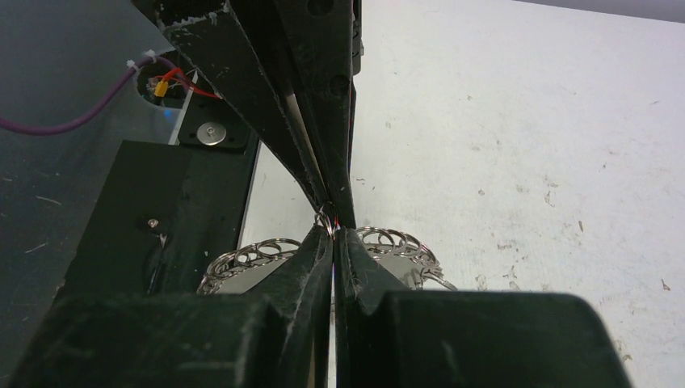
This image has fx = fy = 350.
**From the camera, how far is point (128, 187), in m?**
~0.331 m.

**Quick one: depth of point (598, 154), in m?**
~0.421 m.

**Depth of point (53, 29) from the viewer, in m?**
~0.419 m.

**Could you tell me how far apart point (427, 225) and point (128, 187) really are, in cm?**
~29.2 cm.

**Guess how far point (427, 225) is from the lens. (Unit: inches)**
~13.8 in.

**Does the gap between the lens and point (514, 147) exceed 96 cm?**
No.

